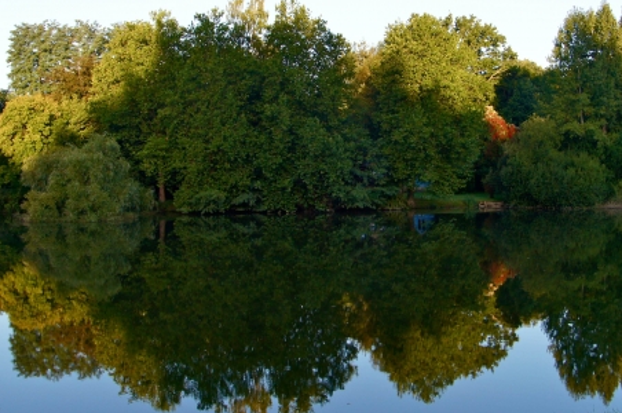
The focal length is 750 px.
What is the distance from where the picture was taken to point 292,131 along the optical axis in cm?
4257

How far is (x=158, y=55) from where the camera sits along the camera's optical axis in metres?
44.9

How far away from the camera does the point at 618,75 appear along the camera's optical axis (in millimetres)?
47837

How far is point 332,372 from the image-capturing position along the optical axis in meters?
12.4

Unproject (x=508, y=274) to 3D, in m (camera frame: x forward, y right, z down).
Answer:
(21.17, 5.57, 1.92)

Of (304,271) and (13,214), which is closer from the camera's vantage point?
(304,271)

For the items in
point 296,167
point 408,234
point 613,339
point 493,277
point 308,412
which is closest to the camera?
point 308,412

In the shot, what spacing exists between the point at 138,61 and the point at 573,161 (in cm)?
2683

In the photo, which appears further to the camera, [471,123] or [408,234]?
[471,123]

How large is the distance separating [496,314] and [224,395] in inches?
288

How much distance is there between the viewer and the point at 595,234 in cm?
3087

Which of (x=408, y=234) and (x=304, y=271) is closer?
(x=304, y=271)

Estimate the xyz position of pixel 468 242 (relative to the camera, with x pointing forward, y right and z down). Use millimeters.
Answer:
(28082, 5904, 1358)

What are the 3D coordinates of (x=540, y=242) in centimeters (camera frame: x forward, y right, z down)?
(2812, 862, 137)

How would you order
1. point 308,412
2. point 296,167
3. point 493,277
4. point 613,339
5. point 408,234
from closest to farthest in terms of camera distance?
point 308,412 < point 613,339 < point 493,277 < point 408,234 < point 296,167

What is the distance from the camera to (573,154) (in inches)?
1814

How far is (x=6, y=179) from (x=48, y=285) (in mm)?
26034

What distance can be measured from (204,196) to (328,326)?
28.0 meters

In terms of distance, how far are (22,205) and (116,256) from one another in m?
18.1

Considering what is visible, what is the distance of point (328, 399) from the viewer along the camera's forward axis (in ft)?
36.6

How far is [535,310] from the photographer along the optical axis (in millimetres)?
16724

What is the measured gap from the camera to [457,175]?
148 ft

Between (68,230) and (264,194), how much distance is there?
12.2 metres
